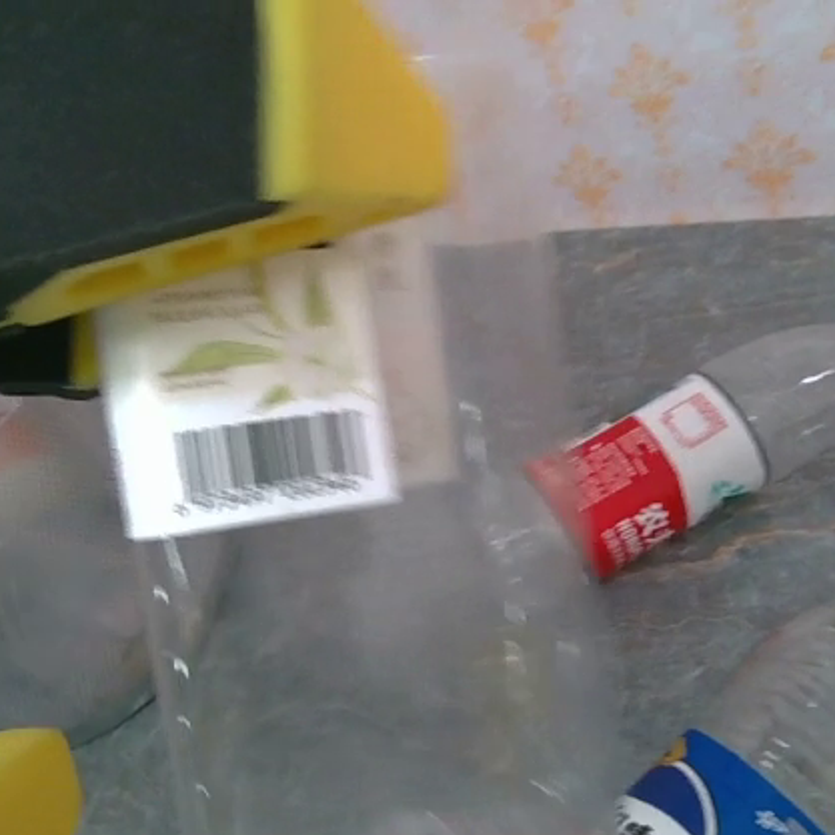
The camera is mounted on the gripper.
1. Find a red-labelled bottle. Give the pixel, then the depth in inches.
[695, 461], 13.1 inches
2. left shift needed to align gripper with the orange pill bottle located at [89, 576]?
This photo doesn't show any orange pill bottle.
